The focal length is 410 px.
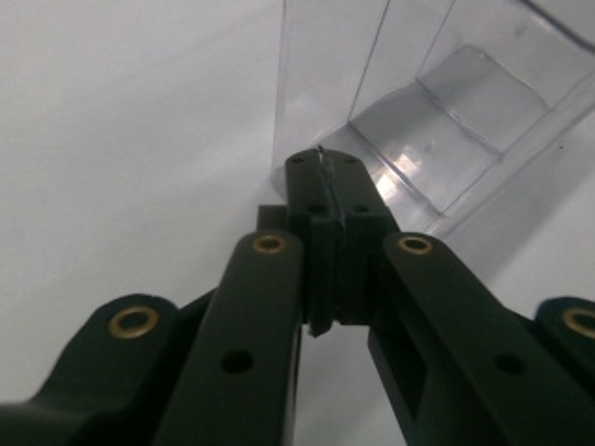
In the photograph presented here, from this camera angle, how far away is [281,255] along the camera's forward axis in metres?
0.08

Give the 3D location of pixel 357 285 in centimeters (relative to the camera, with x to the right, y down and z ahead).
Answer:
(1.3, 1.4, 9.0)

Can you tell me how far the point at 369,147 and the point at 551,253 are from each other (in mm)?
78

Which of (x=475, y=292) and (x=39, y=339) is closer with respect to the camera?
(x=475, y=292)

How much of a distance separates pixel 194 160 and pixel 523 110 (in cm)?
14.1

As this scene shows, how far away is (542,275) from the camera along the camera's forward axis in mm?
144

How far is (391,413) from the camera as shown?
120 millimetres

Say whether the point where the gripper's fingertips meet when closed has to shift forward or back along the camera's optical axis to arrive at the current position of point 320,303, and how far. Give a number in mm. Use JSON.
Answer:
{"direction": "back", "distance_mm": 17}

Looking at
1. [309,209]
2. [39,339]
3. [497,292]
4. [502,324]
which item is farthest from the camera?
[497,292]

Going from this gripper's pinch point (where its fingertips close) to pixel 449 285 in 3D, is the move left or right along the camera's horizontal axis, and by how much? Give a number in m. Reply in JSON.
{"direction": "right", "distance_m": 0.023}

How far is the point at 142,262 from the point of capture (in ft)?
0.43

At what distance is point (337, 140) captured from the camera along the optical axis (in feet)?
0.53

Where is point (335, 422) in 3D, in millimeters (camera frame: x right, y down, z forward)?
(11, 58, 118)

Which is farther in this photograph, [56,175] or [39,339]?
[56,175]

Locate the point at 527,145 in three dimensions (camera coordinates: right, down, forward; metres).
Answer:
(0.095, -0.032, 0.168)

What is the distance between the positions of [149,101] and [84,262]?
6.9 cm

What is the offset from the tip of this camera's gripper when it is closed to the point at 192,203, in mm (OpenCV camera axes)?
(-40, -2, 35)

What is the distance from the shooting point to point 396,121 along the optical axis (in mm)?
165

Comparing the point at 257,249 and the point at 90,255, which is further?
the point at 90,255

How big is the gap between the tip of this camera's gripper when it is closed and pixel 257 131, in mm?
62

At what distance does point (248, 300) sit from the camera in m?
0.07

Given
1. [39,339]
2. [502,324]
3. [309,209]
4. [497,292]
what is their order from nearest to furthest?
1. [502,324]
2. [309,209]
3. [39,339]
4. [497,292]

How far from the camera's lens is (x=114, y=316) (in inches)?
2.56

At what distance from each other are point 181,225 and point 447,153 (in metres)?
0.10

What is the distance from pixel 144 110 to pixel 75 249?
6.0 cm

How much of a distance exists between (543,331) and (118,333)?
0.07 m

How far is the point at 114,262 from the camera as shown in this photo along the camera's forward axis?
0.428ft
